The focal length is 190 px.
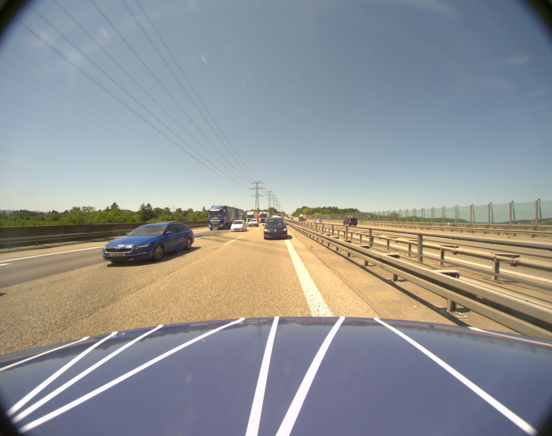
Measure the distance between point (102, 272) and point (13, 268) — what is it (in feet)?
14.7

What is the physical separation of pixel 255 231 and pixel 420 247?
19.4m

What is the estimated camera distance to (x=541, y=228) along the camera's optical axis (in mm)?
17526

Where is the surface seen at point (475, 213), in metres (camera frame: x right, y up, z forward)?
(24.33, 0.81, 23.72)

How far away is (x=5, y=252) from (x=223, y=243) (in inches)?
472

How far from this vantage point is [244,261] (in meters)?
7.70

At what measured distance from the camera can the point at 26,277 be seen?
6188 mm

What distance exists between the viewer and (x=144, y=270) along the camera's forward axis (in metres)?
6.65

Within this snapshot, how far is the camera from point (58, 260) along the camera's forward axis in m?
9.07

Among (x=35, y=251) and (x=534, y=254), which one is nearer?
(x=534, y=254)

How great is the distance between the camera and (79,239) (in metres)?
15.5

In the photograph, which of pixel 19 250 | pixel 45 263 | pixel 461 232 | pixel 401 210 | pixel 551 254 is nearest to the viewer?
pixel 45 263

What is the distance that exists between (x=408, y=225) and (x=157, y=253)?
125ft

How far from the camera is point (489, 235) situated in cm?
2097

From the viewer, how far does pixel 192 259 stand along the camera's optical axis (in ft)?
27.1

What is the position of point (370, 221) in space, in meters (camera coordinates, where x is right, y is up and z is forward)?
(24.16, -0.39, 50.17)

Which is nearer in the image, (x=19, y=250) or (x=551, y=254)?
(x=551, y=254)

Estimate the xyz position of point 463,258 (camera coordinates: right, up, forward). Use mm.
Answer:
(4534, -929, 4710)

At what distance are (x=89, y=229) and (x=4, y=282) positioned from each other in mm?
14343

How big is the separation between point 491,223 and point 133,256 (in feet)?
107

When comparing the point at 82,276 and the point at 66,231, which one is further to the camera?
the point at 66,231

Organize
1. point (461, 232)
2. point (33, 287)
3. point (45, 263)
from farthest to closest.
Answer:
point (461, 232)
point (45, 263)
point (33, 287)

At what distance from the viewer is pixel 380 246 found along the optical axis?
10.3m
